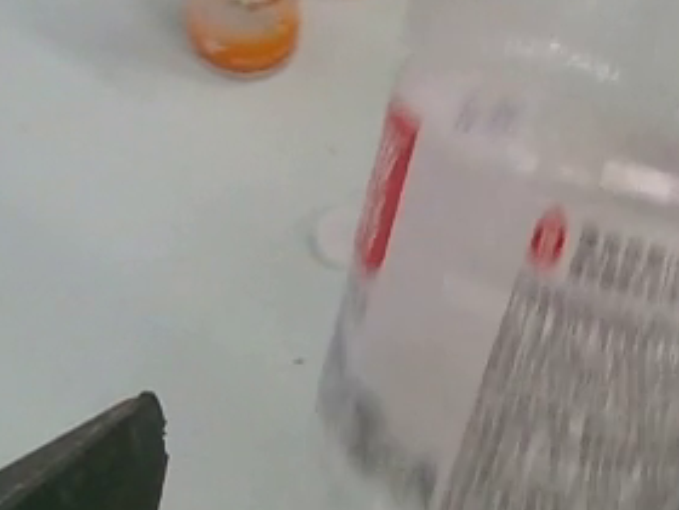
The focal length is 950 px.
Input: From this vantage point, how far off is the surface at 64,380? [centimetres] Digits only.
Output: 47.2
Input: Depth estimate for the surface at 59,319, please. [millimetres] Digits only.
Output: 491
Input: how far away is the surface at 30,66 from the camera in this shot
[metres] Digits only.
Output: 0.589
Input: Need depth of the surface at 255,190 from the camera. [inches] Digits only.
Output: 20.9
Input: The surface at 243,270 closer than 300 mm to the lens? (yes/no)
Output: no
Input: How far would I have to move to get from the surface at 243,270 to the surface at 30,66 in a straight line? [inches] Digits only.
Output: 7.8
